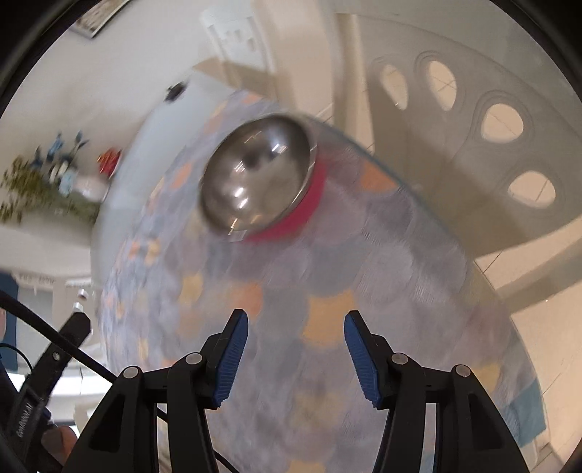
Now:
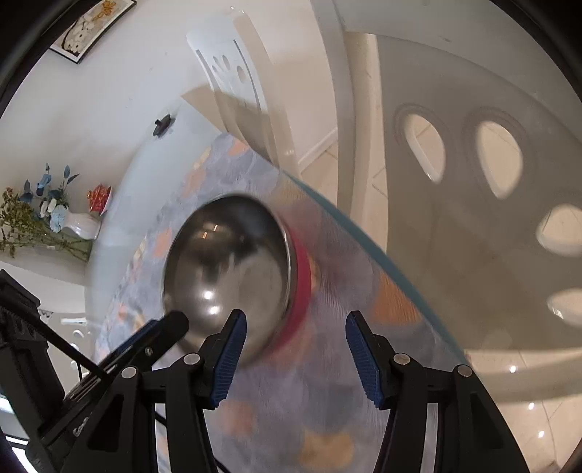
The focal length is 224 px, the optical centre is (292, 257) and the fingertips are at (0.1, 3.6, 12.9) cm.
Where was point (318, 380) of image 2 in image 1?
[323, 244]
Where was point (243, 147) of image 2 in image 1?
[257, 97]
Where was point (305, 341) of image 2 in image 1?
[314, 214]
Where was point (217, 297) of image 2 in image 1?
[248, 191]
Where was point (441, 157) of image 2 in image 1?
[405, 93]
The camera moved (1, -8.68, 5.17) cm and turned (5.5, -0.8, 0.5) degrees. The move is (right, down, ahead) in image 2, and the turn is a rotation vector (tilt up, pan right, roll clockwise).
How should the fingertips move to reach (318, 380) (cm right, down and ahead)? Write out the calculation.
Match in image 1: (323, 244)
Lens distortion: too large to triangulate
Depth by eye: about 15.1 cm
Right of the camera: about 1.9 cm
Down from the camera: about 9.2 cm
From the fingertips = (right, down, depth) - fingertips = (1.9, 9.2, 15.1) - (0.1, 3.6, 12.9) = (1.8, 5.6, 2.2) cm
Between the fingers? no
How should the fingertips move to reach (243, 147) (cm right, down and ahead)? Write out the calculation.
Match in image 1: (257, 97)
Lens distortion: too large to triangulate
Depth by eye: about 26.7 cm
Right of the camera: about -6.6 cm
Down from the camera: about -14.7 cm
From the fingertips = (right, down, depth) - fingertips = (-6.6, -14.7, 26.7) - (0.1, 3.6, 12.9) = (-6.7, -18.3, 13.8) cm
Between the fingers? no
